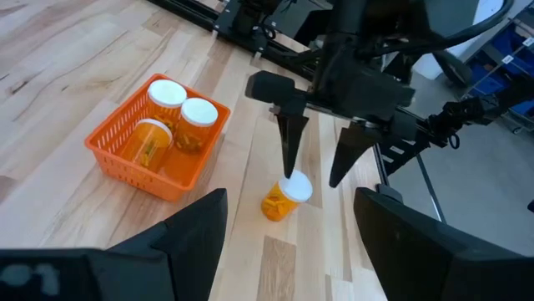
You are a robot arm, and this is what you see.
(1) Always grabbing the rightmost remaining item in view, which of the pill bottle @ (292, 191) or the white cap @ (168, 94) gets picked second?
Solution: the white cap
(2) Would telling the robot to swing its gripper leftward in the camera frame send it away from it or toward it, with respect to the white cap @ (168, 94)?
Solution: toward it
